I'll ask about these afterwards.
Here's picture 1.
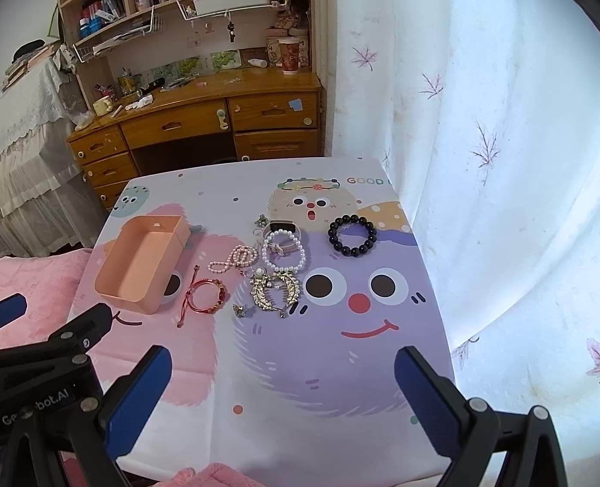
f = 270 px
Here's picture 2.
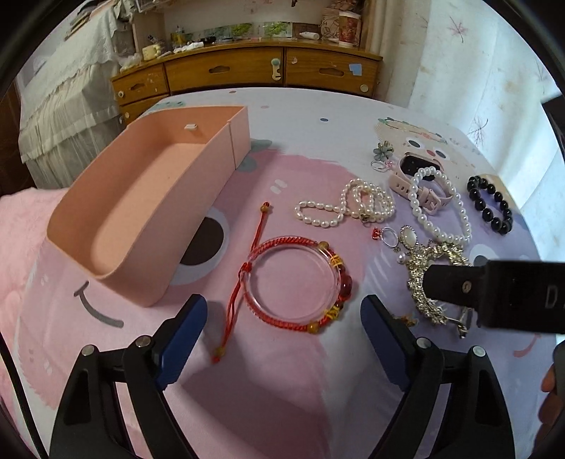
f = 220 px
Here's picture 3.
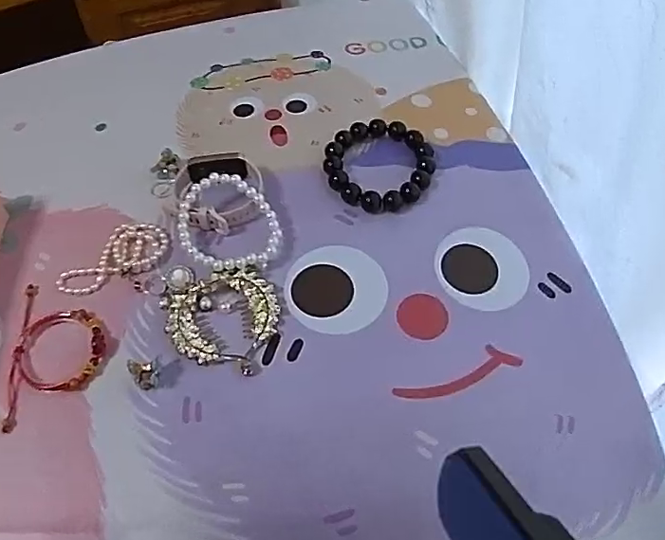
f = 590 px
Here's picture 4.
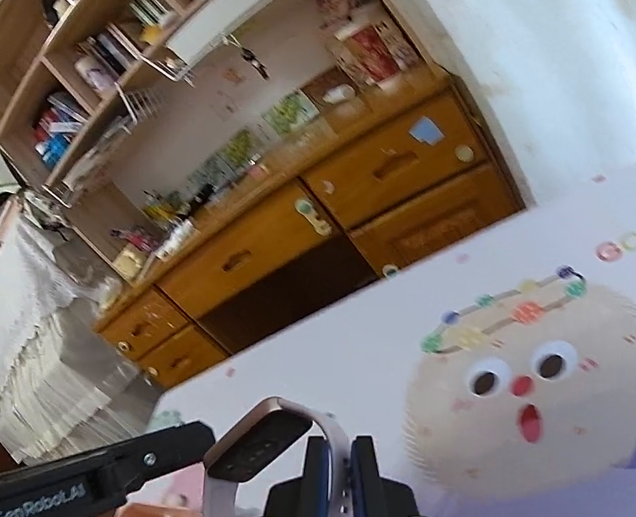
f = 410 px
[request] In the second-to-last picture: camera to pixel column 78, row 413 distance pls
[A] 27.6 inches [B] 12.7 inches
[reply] [B]
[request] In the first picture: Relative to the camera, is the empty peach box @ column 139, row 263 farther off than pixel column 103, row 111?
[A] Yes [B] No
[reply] [B]
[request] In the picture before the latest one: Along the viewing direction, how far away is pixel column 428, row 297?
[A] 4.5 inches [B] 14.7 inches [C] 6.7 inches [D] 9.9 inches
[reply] [B]
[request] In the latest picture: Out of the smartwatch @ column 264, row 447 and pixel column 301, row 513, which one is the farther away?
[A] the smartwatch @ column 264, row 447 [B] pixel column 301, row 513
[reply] [A]
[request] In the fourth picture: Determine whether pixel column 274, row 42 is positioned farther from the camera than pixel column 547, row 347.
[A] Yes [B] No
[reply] [A]
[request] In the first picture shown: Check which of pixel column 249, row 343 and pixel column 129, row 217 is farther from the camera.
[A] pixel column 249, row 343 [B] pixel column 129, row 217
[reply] [B]
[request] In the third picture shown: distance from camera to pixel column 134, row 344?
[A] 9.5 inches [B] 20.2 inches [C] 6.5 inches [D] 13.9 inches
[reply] [D]
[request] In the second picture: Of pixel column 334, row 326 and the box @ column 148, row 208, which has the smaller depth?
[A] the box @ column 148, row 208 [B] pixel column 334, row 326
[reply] [B]
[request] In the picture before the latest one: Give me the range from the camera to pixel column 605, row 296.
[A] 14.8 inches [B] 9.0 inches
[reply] [A]
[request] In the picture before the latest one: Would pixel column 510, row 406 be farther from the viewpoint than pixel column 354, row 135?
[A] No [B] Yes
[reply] [A]
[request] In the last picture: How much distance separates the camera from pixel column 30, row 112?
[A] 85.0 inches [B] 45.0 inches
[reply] [B]
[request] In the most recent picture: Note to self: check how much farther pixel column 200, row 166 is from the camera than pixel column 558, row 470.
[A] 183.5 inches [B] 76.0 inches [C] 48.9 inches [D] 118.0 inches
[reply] [C]
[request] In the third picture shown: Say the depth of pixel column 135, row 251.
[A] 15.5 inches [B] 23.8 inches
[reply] [A]
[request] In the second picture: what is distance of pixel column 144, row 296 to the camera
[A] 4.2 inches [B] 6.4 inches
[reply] [A]
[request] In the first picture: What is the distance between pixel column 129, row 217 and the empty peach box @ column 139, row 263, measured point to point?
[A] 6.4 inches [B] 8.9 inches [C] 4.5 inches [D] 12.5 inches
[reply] [A]
